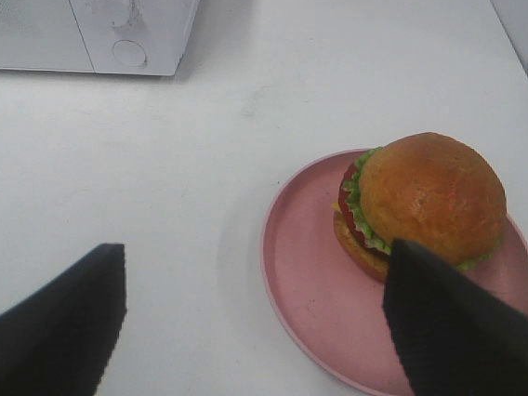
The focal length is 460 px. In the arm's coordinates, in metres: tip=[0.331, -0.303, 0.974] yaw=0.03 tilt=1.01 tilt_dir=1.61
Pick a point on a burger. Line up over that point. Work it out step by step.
Burger: pixel (423, 196)
Where the gripper would land: below the picture
Offset right in the picture ≈ 0.115 m
Offset up in the picture ≈ 0.116 m
Picture right, in the arm's axes = (cos(yaw), sin(yaw)) = (cos(0.03), sin(0.03)) = (1.000, 0.030)
Picture up, in the arm's axes = (-sin(yaw), cos(yaw)) = (-0.030, 1.000)
Move = offset right × picture right + offset up × picture up = 0.115 × (1.000, 0.030) + 0.116 × (-0.030, 1.000) = (0.112, 0.119) m
Target = tip + move = (0.331, -0.303) + (0.112, 0.119) = (0.443, -0.184) m
Length of the move = √(0.112² + 0.119²) = 0.163 m
Lined up before the move (within 0.02 m)? 0.163 ≥ 0.02, so no
